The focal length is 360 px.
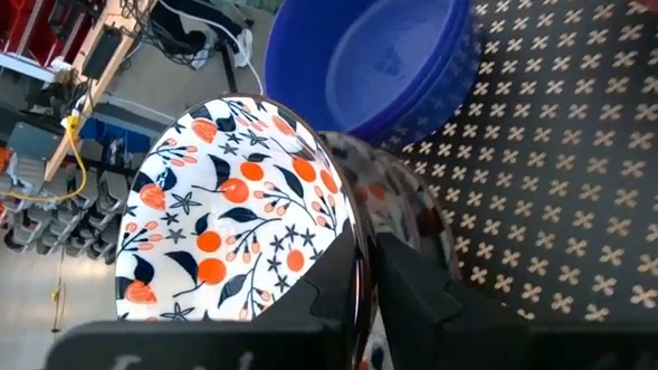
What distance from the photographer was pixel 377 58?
0.221 metres

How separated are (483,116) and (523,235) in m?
0.059

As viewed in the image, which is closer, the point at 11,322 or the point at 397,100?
the point at 397,100

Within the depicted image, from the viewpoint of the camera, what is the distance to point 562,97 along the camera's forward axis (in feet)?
0.486

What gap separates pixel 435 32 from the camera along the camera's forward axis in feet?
0.646

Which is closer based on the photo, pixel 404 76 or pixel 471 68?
pixel 471 68

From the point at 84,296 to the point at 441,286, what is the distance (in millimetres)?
4138

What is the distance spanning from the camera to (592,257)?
129 millimetres

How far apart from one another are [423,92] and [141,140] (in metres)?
3.323

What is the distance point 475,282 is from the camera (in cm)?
15.5

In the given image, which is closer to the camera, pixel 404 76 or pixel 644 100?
pixel 644 100

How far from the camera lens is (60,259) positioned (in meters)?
3.836

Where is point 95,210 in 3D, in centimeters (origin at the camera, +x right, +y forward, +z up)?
(-169.9, 263.8, -18.7)

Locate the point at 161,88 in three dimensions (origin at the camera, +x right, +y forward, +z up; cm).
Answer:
(-133.1, 288.9, 76.3)

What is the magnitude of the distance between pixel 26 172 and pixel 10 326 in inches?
95.84

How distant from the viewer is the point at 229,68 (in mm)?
2605

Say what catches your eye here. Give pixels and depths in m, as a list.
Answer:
- blue bowl [368, 54]: 0.226 m
- floral bowl [232, 214]: 0.167 m

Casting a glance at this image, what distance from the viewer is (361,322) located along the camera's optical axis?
0.290 feet
